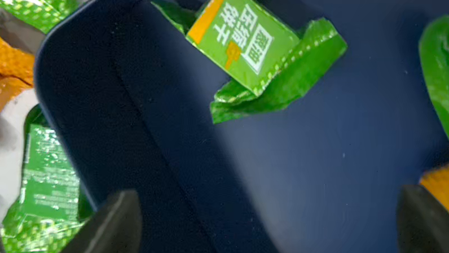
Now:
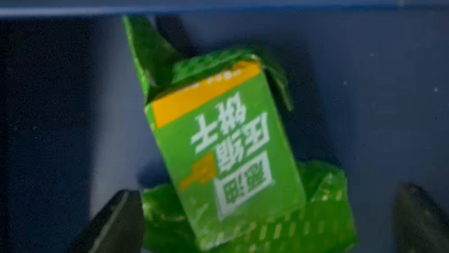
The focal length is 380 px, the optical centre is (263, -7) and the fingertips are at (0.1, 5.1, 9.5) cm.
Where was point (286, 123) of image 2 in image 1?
[264, 4]
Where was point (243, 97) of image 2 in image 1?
[230, 2]
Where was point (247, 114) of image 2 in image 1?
[238, 10]
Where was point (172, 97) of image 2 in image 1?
[196, 24]
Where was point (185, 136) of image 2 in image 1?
[213, 40]
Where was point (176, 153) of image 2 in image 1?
[214, 51]
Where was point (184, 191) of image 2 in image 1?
[230, 70]
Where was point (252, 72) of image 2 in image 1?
out of view
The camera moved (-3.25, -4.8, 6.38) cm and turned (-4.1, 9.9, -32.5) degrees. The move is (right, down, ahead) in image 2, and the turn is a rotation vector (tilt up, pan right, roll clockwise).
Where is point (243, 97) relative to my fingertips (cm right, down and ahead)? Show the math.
In image 1: (230, 2)
Lens distortion: small
With the camera's turn undone = (230, 2) rotated by (4.1, -9.9, 32.5) degrees = (174, -62)
Disparity in y = -62 - 97 = -159 px
Pixels from centre = -62 - (-7) = -55 px
Depth = (focal length · move down - pixels from centre · move ahead) / disparity = (380 · (-4.8) - (-55) · 6.38) / (-159) = (-1824 - (-350.9)) / (-159) = -1473.1 / (-159) = 9.3 cm
Right of the camera = (x - centre x) · depth / focal length = (243 - 263) · 9.3 / 380 = -0.5 cm
Down from the camera = (y - centre y) · depth / focal length = (97 - (-7)) · 9.3 / 380 = 2.5 cm
From the fingertips = (right, down, depth) - fingertips = (-0.5, 2.5, 9.3) - (0.1, 5.1, 9.5) = (-0.6, -2.6, -0.2) cm
Between the fingers? no
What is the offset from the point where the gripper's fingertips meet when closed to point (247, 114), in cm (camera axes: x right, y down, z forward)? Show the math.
In image 1: (238, 10)
Lens distortion: small
With the camera's turn undone = (238, 10) rotated by (4.1, -9.9, 32.5) degrees = (176, -51)
Disparity in y = -51 - 114 = -165 px
Pixels from centre = -51 - (-7) = -44 px
Depth = (focal length · move down - pixels from centre · move ahead) / disparity = (380 · (-4.8) - (-44) · 6.38) / (-165) = (-1824 - (-280.72)) / (-165) = -1543.28 / (-165) = 9.4 cm
Right of the camera ≈ -0.4 cm
Down from the camera ≈ 2.8 cm
From the fingertips = (right, down, depth) - fingertips = (-0.4, 2.8, 9.4) - (0.1, 5.1, 9.5) = (-0.5, -2.3, -0.1) cm
Between the fingers? no
